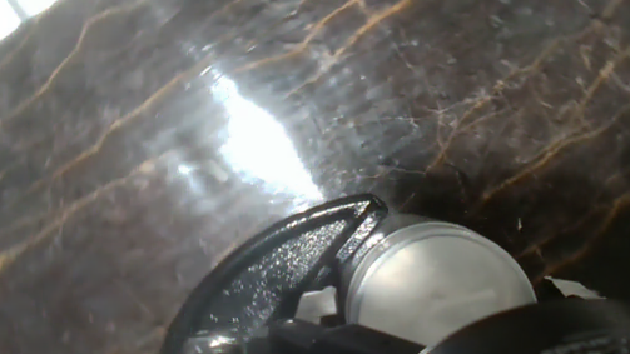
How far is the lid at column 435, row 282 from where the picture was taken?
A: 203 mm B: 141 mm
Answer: A: 203 mm
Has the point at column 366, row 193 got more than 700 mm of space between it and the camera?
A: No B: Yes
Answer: A: No
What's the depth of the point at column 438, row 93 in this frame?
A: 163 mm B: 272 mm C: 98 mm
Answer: B: 272 mm
